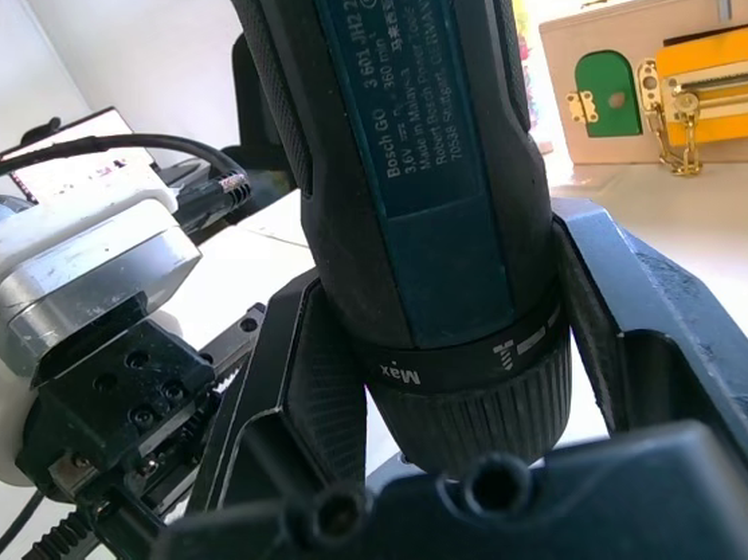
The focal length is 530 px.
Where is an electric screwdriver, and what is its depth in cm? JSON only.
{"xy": [376, 16], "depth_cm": 5.8}
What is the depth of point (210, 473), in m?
0.058
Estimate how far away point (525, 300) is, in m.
0.073
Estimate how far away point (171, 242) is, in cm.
12.8
